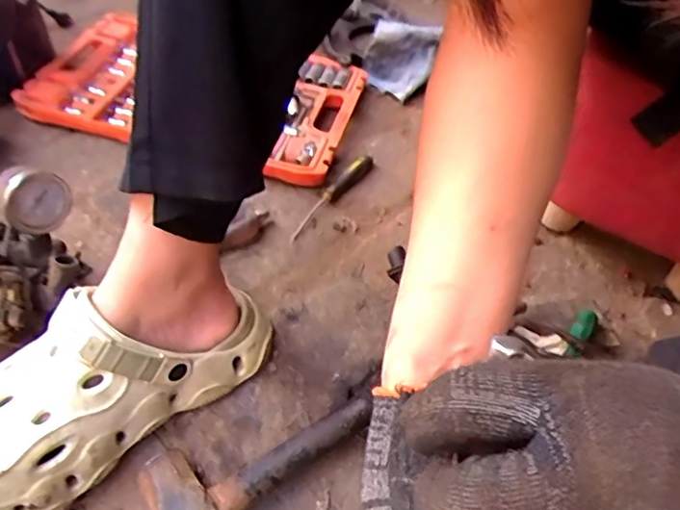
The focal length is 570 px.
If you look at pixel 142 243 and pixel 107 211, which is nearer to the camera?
pixel 142 243

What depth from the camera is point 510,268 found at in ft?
0.979

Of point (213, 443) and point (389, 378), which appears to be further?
point (213, 443)

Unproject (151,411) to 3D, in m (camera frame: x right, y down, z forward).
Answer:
(-0.136, 0.113, 0.414)

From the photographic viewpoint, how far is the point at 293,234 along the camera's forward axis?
60.4cm

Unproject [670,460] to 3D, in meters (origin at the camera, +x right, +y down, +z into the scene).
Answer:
(0.103, 0.064, 0.178)

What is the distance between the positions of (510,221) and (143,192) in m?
0.222

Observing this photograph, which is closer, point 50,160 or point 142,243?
point 142,243

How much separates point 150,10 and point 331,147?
1.186ft

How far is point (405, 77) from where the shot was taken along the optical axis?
79.1cm

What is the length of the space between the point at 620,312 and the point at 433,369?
39.8cm

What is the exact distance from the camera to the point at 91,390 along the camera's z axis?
0.378m

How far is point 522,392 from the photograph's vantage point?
7.52 inches

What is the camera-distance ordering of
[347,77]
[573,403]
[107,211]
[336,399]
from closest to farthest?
[573,403] < [336,399] < [107,211] < [347,77]

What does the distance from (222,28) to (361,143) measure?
411mm

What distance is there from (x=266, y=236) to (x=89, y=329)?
248mm

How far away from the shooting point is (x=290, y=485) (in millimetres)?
431

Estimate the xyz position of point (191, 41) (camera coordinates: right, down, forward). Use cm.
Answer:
(-8.1, -11.6, 31.2)

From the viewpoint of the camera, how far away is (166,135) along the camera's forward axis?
0.334 metres

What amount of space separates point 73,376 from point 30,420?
1.45 inches

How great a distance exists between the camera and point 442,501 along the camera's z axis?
0.592ft

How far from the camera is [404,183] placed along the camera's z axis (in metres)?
0.670

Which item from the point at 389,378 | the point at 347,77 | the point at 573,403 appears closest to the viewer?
the point at 573,403
